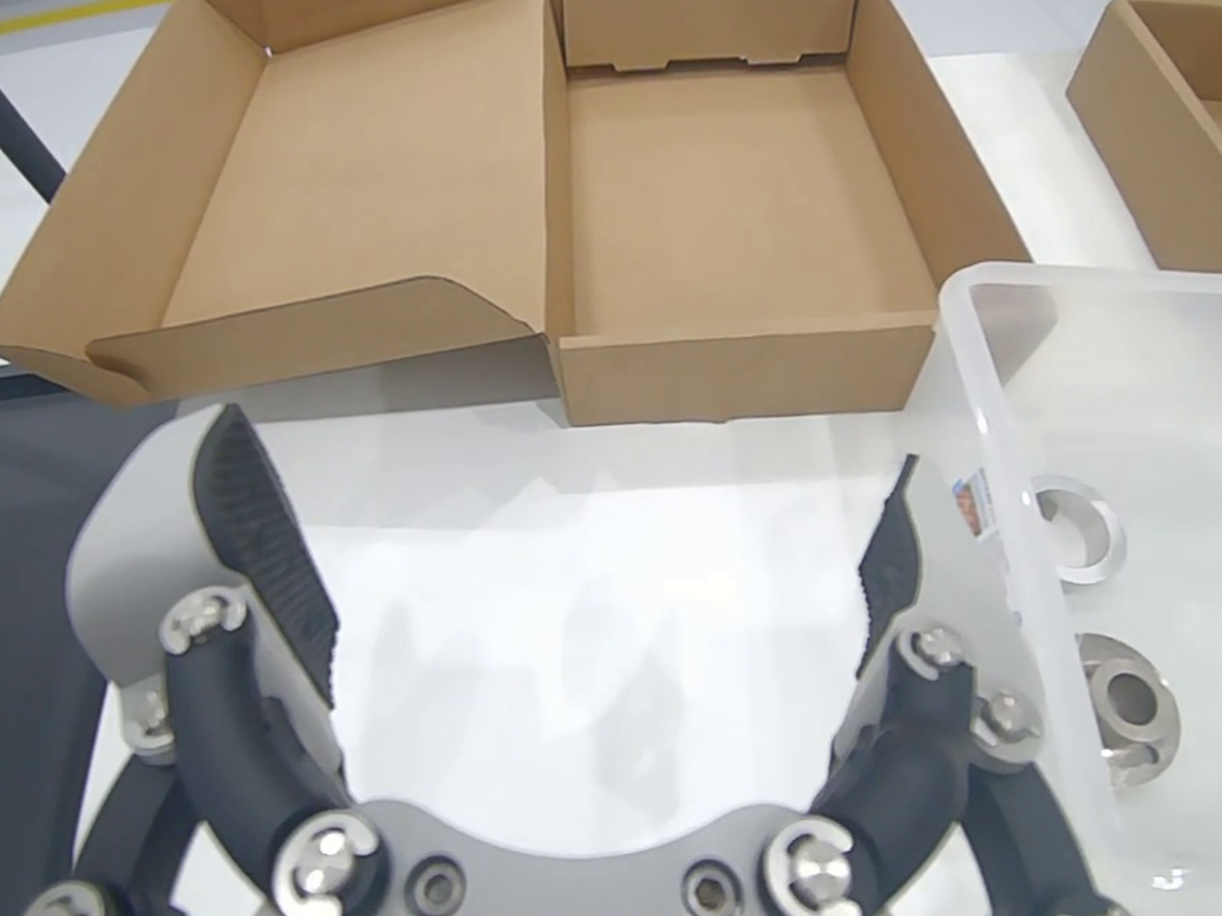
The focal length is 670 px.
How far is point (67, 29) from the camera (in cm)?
150.0
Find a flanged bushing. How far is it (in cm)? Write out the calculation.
Position in the image: (1128, 701)
Edge pixels: (1118, 641), (1152, 778)
Apparent size = sqrt((1152 - 1118)^2 + (778 - 641)^2) = 141 px
Actual size: about 5.1 cm
Distance from the camera = focal length * actual size / apparent size = 670 * 5.1 / 141 = 24.2 cm
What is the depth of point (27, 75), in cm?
140.7
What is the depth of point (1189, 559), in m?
0.275
